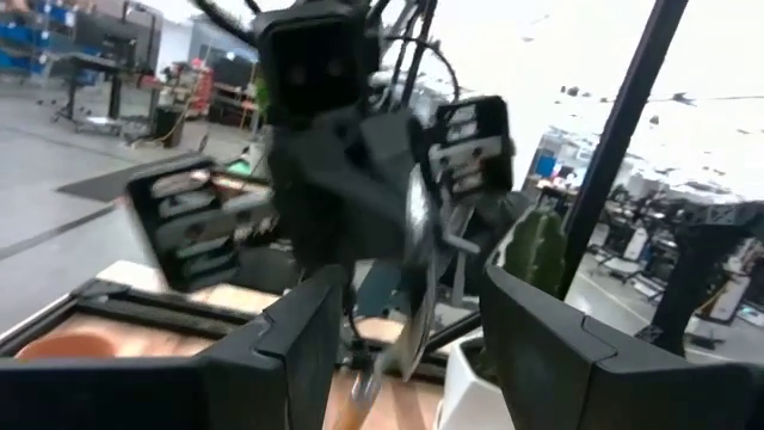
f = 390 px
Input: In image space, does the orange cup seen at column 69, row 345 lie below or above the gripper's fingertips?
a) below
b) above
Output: a) below
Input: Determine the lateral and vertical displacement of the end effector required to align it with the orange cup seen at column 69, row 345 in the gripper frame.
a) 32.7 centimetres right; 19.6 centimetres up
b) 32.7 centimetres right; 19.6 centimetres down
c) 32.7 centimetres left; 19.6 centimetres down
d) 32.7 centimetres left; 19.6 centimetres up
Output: c) 32.7 centimetres left; 19.6 centimetres down
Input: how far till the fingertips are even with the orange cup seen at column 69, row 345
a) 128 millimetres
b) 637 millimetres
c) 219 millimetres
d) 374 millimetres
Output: c) 219 millimetres
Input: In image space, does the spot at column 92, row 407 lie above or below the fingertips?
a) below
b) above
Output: a) below
